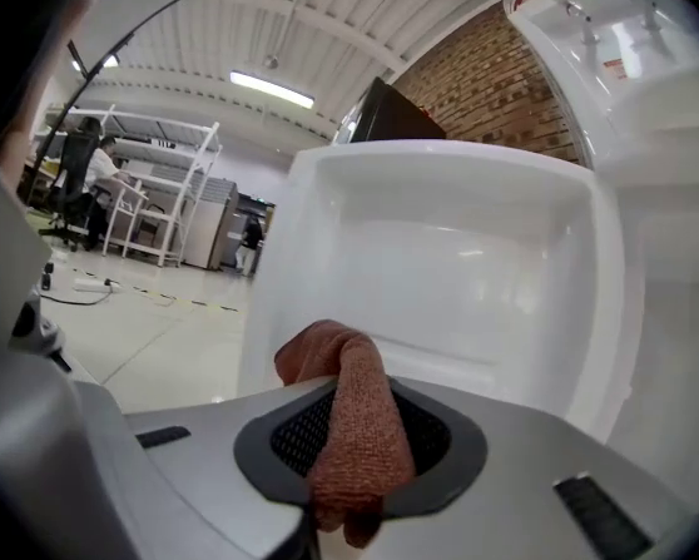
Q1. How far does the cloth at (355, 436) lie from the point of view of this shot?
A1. 5.4cm

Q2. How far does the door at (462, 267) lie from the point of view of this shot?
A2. 13.5cm

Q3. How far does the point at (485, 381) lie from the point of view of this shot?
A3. 11.6cm

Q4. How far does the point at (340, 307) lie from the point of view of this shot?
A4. 16.8cm

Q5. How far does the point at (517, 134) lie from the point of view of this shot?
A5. 38.6cm

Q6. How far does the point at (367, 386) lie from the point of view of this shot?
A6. 8.0cm

